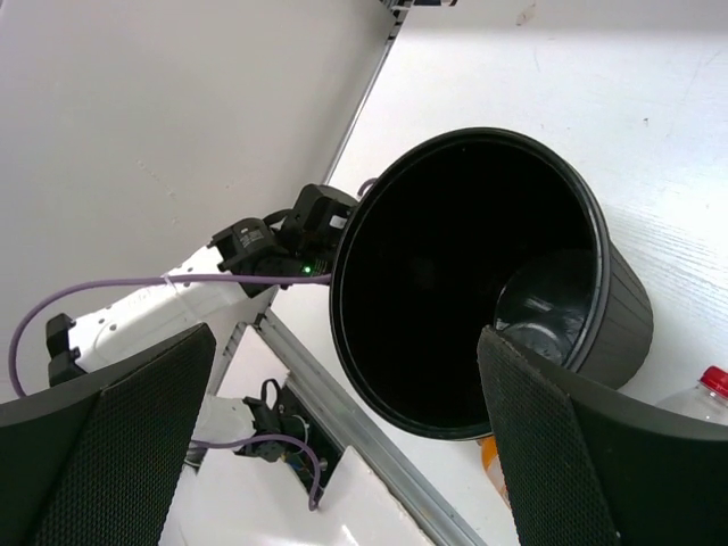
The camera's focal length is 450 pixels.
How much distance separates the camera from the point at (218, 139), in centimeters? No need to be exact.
roughly 82 centimeters
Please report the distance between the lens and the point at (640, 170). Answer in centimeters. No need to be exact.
roughly 50 centimeters
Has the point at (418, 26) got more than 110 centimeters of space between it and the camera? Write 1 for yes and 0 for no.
0
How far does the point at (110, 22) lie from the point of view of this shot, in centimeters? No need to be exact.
roughly 65 centimeters
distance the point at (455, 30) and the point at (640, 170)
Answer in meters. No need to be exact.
roughly 0.41 meters
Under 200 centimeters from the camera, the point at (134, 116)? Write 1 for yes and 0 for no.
1
